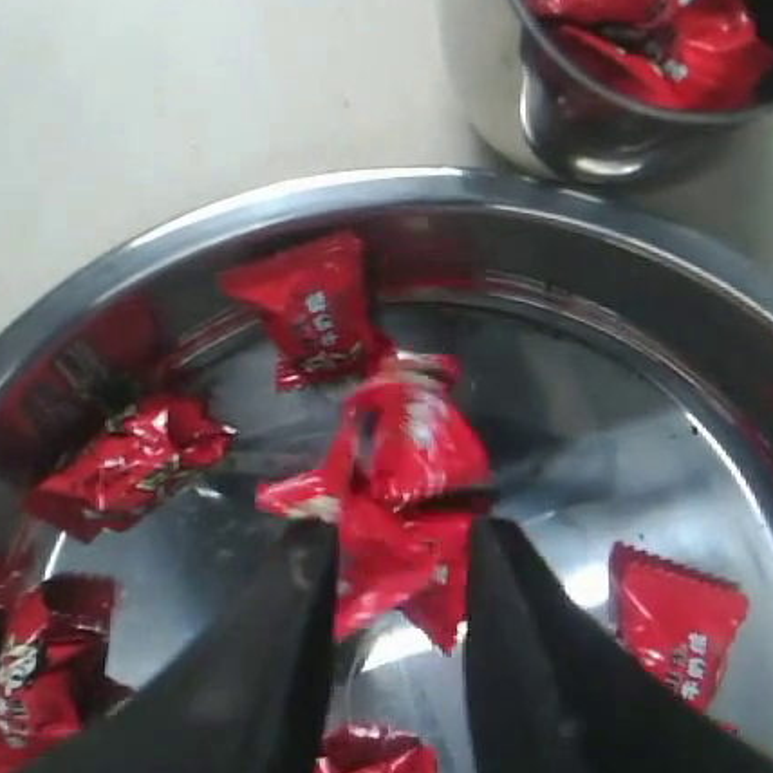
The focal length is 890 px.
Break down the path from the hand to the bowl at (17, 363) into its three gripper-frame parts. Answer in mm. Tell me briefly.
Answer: Estimate: 73 mm left, 10 mm up and 55 mm forward.
